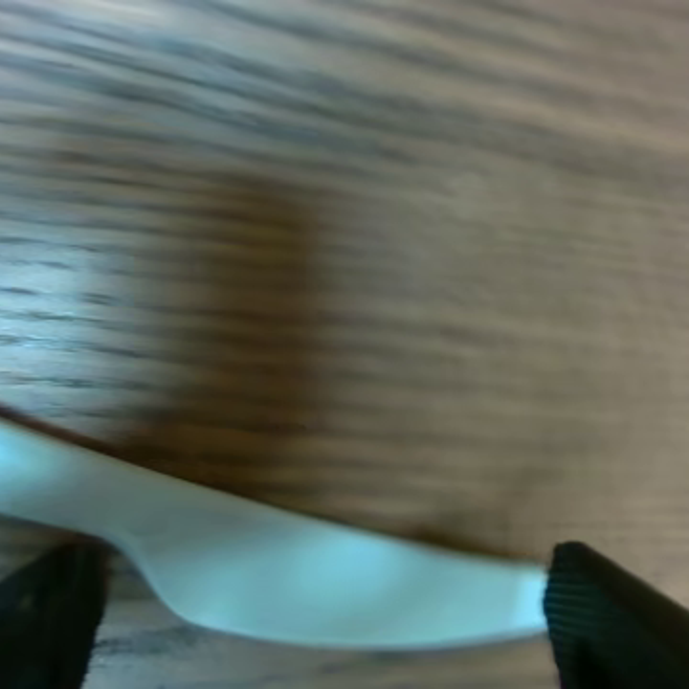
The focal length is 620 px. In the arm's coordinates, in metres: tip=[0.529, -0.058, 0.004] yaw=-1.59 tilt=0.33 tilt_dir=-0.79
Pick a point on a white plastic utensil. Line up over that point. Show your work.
White plastic utensil: at (272, 575)
Where the gripper would land: (297, 538)
Gap right in the image ≈ -0.004 m
Gap up in the image ≈ -0.006 m
Image right, in the arm's axes = (cos(yaw), sin(yaw)) = (cos(-1.59), sin(-1.59)) = (-0.019, -1.000)
Image up, in the arm's axes = (-sin(yaw), cos(yaw)) = (1.000, -0.019)
Move = gap right * image right + gap up * image up = -0.004 * (-0.019, -1.000) + (-0.006) * (1.000, -0.019) = (-0.006, 0.004) m
Goal = tip + move = (0.529, -0.058) + (-0.006, 0.004) = (0.523, -0.054) m
Distance to move = sqrt((-0.006)^2 + 0.004^2) = 0.007 m
Already lined up (within 0.02 m)? 0.007 < 0.02, so yes
